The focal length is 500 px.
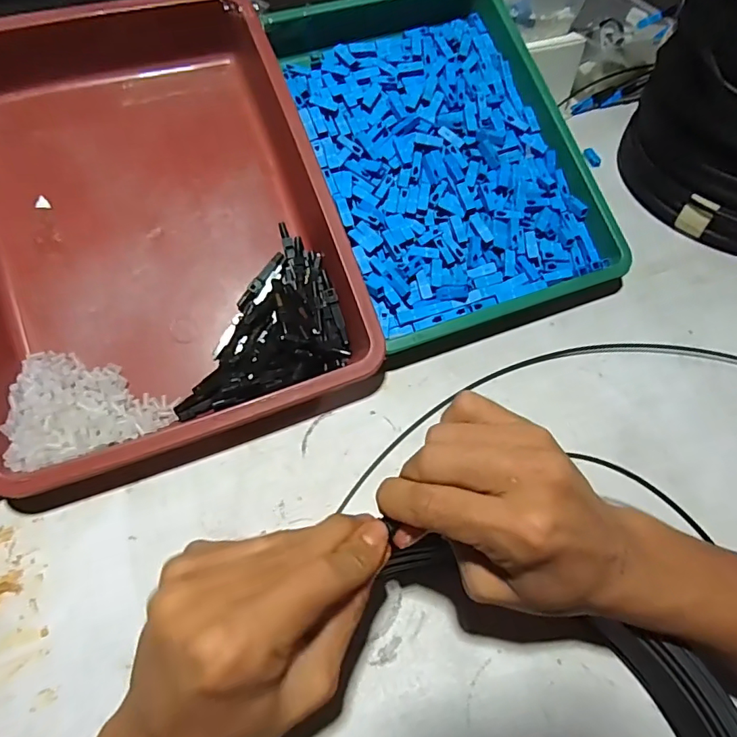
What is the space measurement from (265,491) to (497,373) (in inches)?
7.67

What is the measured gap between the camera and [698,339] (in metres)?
0.40

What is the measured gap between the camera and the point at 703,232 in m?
0.45

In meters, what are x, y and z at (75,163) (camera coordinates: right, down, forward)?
(-0.239, -0.168, 0.399)

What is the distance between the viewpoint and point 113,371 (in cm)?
36.7

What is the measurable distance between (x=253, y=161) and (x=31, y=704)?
1.299 ft

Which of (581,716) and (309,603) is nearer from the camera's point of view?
(309,603)

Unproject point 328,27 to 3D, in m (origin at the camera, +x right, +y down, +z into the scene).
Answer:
(-0.036, -0.312, 0.443)

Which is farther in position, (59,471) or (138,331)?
(138,331)

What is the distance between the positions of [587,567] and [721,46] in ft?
1.29

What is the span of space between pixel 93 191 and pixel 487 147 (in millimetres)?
331

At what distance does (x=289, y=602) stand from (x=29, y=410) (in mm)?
255

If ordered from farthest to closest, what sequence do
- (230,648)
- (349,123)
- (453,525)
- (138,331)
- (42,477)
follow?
(349,123), (138,331), (42,477), (453,525), (230,648)

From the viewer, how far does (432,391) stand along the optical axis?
0.38 m

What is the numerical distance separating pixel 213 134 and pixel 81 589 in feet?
1.18

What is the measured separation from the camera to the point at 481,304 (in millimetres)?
398

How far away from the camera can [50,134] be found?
39.9 centimetres

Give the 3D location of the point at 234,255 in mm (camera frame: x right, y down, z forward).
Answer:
(-109, -92, 402)

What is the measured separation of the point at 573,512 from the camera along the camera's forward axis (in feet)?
0.66

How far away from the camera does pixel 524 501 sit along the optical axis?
0.642ft

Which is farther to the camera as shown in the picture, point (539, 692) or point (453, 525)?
point (539, 692)

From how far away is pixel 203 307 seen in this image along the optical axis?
391 millimetres

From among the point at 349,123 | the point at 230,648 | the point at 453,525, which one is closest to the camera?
the point at 230,648
